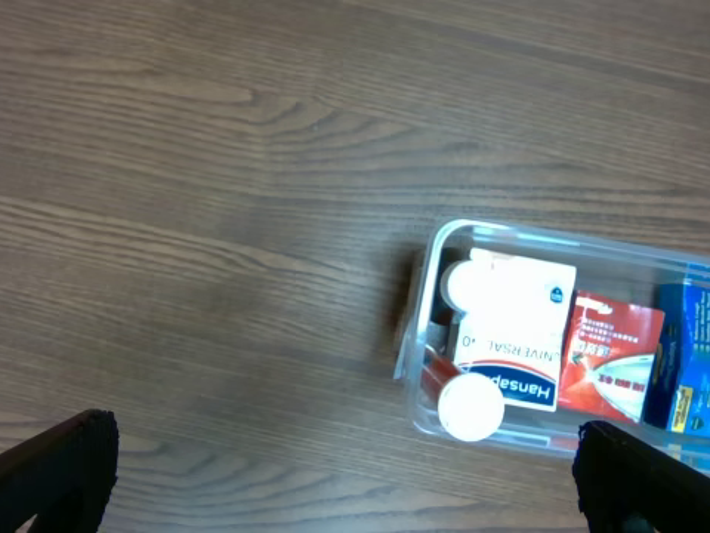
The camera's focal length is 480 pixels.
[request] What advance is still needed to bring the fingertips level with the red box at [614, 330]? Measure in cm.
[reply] The red box at [614, 330]: 23.1 centimetres.
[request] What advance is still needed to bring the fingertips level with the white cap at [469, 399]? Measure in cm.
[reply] The white cap at [469, 399]: 11.8 centimetres.
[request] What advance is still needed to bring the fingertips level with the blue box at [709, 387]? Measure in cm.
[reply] The blue box at [709, 387]: 21.0 centimetres.
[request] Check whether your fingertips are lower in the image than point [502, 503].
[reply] No.
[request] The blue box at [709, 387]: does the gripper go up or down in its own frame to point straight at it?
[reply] In the tool frame, pointing straight at the blue box at [709, 387] requires the gripper to move down.
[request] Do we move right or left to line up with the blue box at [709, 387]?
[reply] Right!
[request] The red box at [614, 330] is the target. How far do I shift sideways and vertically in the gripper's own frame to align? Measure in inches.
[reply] In gripper coordinates, pointing the fingers straight at the red box at [614, 330] calls for a shift of 8.0 inches to the right and 5.0 inches down.
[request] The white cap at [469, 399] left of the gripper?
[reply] no
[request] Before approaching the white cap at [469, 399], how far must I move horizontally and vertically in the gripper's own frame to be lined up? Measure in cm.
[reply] Move the gripper 6.3 centimetres to the right and 9.4 centimetres down.
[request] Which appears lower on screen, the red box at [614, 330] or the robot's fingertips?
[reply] The robot's fingertips are lower in the 2D image.
